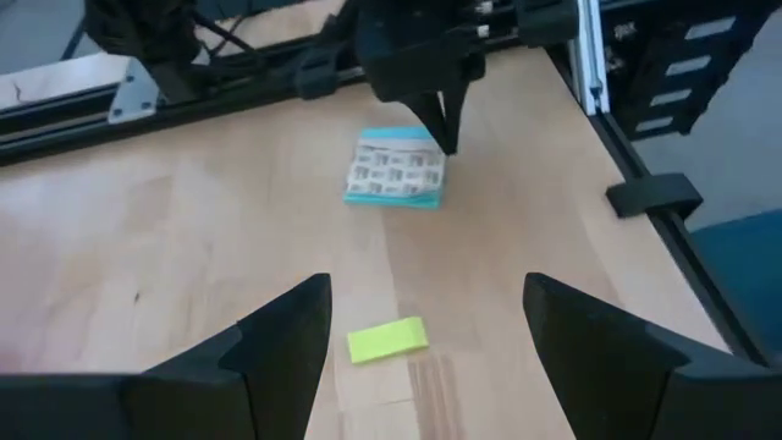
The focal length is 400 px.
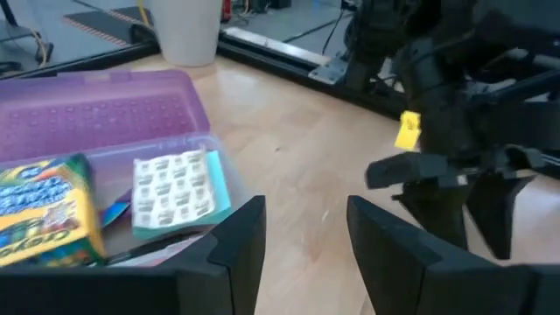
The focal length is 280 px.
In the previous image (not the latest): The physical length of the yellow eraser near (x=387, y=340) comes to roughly 5 cm.
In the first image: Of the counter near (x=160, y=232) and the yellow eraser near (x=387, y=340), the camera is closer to the yellow eraser.
